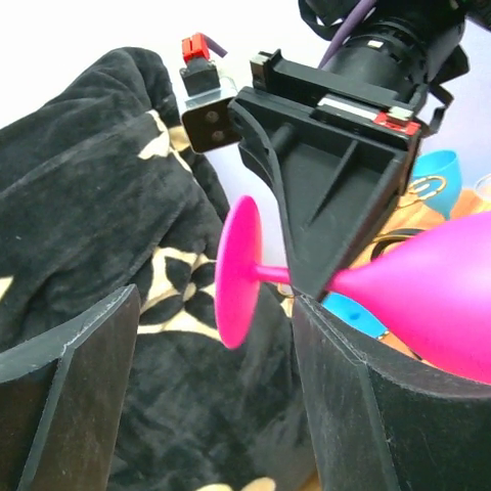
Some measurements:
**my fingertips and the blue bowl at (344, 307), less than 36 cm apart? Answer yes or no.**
Yes.

